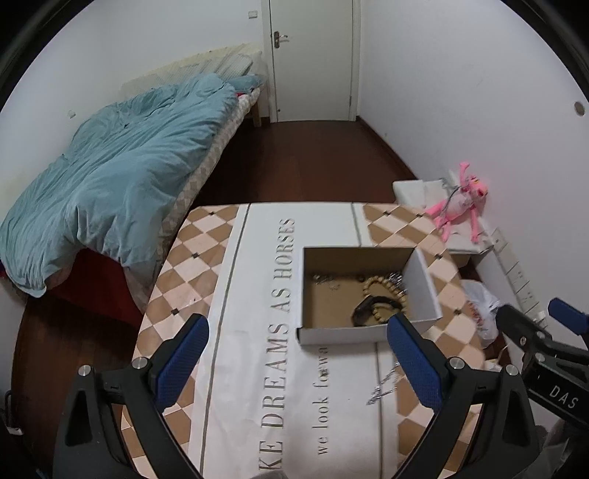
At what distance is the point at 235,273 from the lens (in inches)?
14.55

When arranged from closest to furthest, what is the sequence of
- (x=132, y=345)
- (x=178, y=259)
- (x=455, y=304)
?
(x=455, y=304)
(x=178, y=259)
(x=132, y=345)

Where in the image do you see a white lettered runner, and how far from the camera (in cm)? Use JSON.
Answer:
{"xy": [264, 331], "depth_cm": 30.2}

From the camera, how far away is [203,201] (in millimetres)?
1252

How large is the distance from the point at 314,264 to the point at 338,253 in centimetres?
4.2

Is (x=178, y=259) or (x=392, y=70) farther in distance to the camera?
(x=392, y=70)

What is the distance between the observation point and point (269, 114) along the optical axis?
2.08m

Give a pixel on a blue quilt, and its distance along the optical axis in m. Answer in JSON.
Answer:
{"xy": [109, 184], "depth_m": 0.334}

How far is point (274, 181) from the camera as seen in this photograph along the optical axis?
1.35m

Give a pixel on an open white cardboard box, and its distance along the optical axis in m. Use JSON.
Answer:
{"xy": [422, 291], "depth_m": 0.278}

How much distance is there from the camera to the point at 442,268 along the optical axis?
35.9 cm

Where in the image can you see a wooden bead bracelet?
(382, 286)

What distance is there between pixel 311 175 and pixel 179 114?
0.90m

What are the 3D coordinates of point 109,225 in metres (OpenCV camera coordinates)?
(-0.356, -0.047, 0.317)

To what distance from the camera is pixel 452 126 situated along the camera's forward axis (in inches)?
30.03

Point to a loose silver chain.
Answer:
(378, 392)

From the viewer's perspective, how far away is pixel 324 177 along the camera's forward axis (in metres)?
1.37

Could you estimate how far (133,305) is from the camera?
434 millimetres

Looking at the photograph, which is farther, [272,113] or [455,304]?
[272,113]

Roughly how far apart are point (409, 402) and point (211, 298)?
0.33 metres

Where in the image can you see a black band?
(368, 305)

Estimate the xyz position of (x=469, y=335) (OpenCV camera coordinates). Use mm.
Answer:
(282, 139, 269)

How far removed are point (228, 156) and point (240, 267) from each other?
1541 mm
